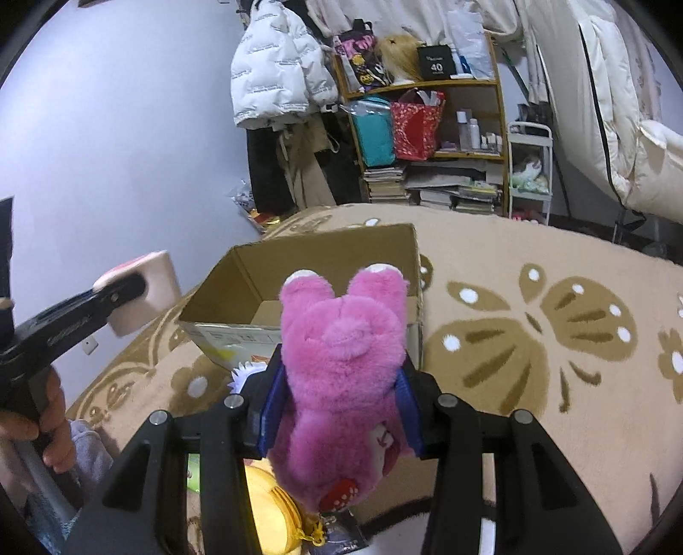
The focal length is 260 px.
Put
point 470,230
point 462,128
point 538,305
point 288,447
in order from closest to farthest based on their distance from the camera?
point 288,447
point 538,305
point 470,230
point 462,128

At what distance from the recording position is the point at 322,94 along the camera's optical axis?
89.2 cm

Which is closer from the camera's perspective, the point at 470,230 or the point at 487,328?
the point at 487,328

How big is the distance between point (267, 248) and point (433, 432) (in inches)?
12.04

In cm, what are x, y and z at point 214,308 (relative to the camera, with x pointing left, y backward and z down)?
(15.6, -30.2, 3.1)

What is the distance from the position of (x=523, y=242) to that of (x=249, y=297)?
47.5 centimetres

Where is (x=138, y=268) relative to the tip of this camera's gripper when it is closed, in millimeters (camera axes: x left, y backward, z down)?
(165, -39, -48)

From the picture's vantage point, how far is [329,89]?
2.937ft

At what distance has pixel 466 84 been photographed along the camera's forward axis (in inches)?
28.74

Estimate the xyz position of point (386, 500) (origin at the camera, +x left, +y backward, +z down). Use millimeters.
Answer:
(-39, -165, 186)

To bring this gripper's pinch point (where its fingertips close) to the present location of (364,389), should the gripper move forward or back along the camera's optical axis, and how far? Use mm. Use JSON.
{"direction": "back", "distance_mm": 43}

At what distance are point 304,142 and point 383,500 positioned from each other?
51.04 inches

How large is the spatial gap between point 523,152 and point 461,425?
4.181ft

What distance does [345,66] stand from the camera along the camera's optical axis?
0.857 m

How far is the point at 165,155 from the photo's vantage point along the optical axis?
0.918 meters

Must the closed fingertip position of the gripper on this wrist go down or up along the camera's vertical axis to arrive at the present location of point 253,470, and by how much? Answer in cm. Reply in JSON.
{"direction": "down", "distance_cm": 10.2}

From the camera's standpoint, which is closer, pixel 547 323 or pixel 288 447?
pixel 288 447

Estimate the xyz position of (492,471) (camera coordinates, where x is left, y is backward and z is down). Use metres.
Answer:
(-0.131, -0.155, 0.162)

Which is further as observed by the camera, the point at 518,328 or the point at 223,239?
the point at 223,239

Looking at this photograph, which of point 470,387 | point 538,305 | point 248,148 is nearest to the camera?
point 470,387

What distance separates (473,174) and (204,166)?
4.211 ft

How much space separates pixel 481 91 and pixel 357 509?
142.5 cm

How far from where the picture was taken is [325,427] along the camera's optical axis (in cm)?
7.9

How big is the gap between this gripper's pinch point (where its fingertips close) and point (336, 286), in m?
0.224

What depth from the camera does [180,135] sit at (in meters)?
0.940

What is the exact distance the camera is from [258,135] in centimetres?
103.8

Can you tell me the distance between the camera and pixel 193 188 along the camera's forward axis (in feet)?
3.552
